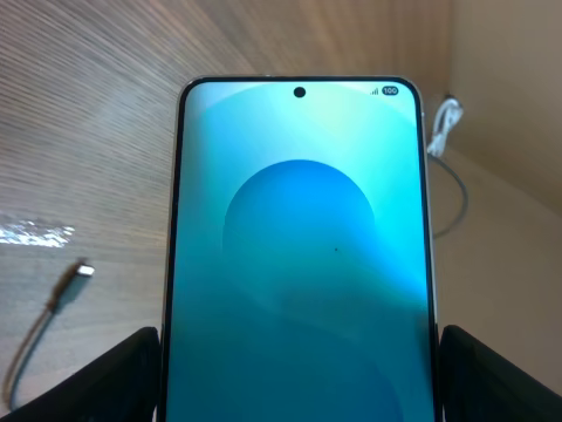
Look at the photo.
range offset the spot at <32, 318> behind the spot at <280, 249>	163 millimetres
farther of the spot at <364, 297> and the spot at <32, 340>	the spot at <32, 340>
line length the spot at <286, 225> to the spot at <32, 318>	240 millimetres
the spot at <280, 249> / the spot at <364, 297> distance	23 millimetres
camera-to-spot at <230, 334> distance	88 millimetres
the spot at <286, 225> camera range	92 millimetres
